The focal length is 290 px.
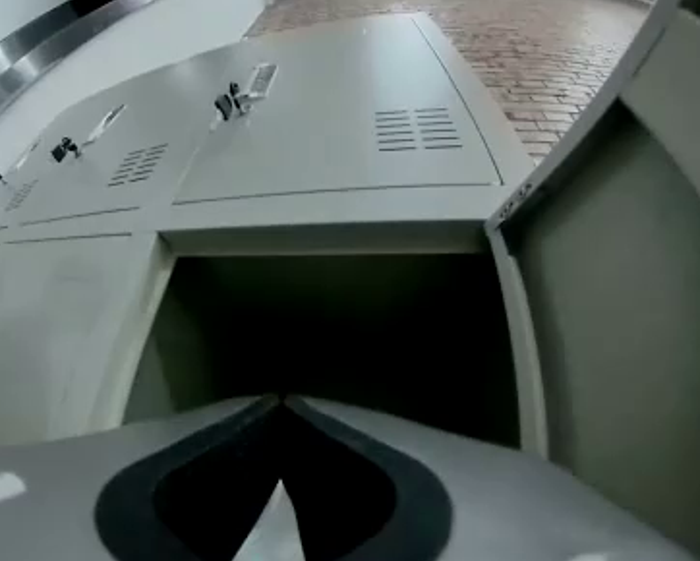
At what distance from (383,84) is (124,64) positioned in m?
1.043

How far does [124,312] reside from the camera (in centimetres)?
17.0

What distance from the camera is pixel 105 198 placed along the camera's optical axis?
0.234 meters

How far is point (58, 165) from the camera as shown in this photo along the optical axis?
294 millimetres

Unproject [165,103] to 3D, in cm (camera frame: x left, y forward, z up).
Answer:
(26.1, 32.4, 25.8)

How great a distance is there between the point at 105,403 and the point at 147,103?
439mm

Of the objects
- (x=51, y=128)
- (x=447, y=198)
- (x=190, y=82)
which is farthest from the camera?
(x=51, y=128)

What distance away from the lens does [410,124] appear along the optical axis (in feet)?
0.773

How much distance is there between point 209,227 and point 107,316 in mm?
104

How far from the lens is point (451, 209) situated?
19.0 cm

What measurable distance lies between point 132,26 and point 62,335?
1.247 metres

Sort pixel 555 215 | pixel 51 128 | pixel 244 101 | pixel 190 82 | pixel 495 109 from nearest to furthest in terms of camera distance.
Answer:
1. pixel 555 215
2. pixel 495 109
3. pixel 244 101
4. pixel 190 82
5. pixel 51 128

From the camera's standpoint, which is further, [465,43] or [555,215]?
[465,43]

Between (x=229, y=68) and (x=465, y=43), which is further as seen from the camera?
(x=465, y=43)

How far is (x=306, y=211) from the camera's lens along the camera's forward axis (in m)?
0.199

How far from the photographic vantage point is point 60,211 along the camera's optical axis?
0.235 m

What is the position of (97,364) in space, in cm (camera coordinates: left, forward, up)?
(16.8, 15.1, -6.3)

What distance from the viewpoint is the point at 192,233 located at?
20.3 centimetres

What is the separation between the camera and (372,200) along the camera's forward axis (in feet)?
0.651

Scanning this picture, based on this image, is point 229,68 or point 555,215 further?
point 229,68

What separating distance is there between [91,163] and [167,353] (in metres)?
0.291

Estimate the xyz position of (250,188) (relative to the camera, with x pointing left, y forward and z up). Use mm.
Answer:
(78, 215, 73)

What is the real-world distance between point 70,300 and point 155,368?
0.311ft
